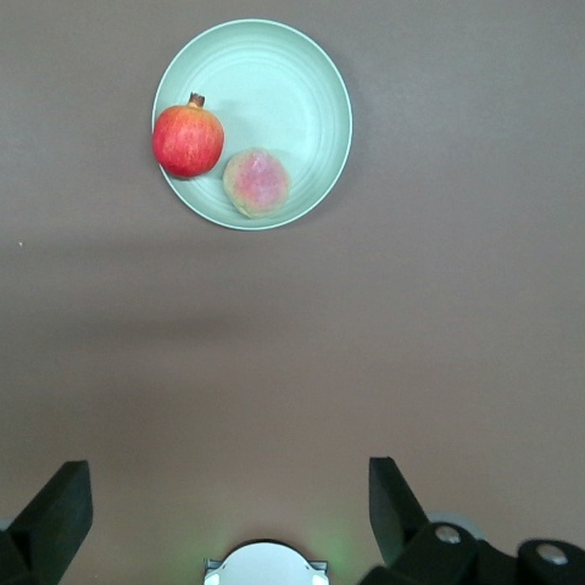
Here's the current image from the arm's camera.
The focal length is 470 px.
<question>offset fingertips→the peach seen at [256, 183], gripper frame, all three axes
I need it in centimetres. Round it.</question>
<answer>Right by 1 cm / up by 14 cm / forward by 37 cm.</answer>
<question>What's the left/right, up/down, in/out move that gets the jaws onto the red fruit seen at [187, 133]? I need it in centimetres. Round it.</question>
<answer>Left by 6 cm / up by 19 cm / forward by 36 cm.</answer>
